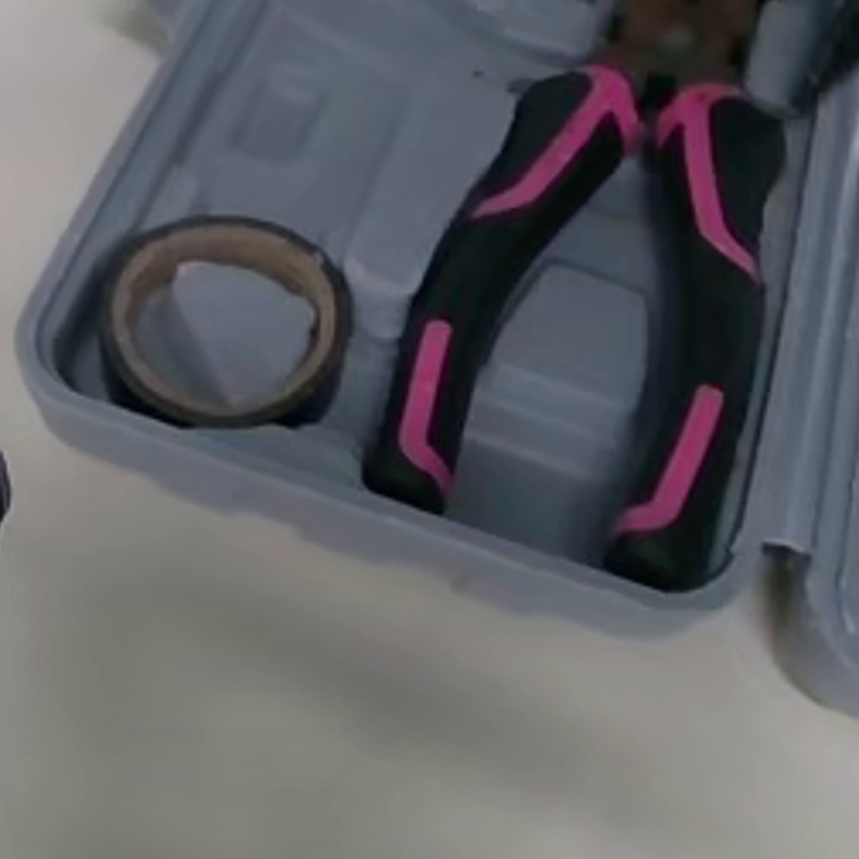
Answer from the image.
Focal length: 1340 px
How wide does the tape roll measure in metres? Just the number.
0.041
Compute the depth of the pliers at [656, 93] in camera coordinates. Report lengths in metres. Just the number.
0.255
How much is the distance from the tape roll at [223, 240] to the pliers at [656, 93] in metres? Just the number.
0.088
Depth to the tape roll, please. Report lengths in metres. Just the number.
0.234
